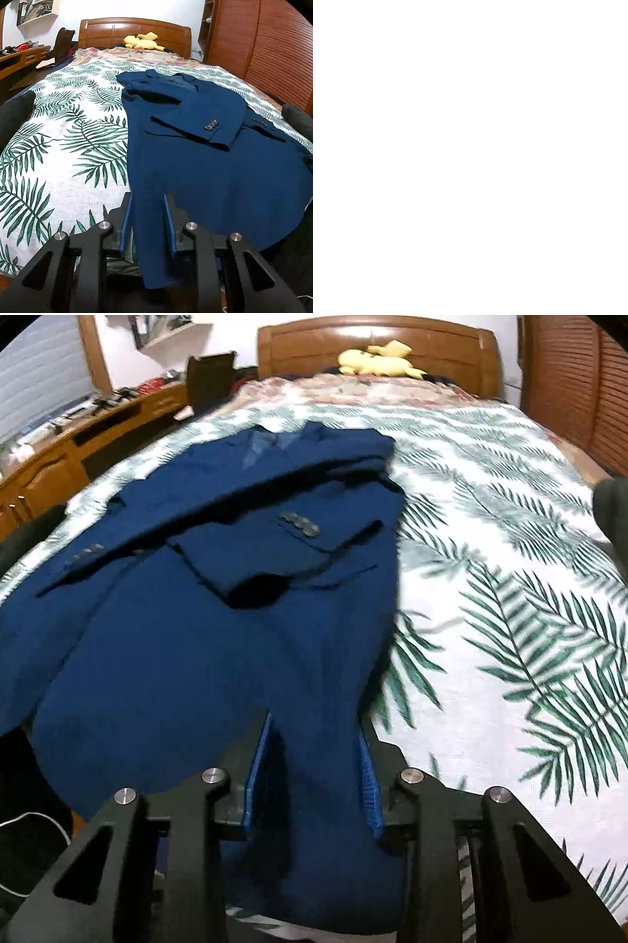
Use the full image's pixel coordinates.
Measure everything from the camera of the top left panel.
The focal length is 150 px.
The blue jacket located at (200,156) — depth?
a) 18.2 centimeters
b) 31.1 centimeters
a) 18.2 centimeters

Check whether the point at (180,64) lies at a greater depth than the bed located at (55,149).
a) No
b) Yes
b) Yes

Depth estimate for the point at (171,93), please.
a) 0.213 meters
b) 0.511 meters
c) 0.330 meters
c) 0.330 meters

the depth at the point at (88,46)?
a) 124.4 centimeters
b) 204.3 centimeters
a) 124.4 centimeters

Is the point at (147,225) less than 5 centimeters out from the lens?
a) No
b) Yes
a) No

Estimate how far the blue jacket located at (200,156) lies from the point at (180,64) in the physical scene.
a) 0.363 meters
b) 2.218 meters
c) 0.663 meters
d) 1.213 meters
d) 1.213 meters

